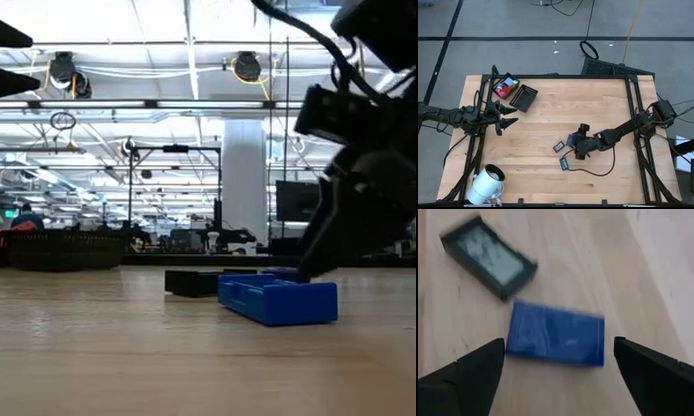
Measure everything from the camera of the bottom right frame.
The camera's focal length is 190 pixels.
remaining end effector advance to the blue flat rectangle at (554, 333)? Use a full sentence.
Moving straight along its axis, the tool tip reaches the level of the blue flat rectangle at (554, 333) after 1.1 centimetres.

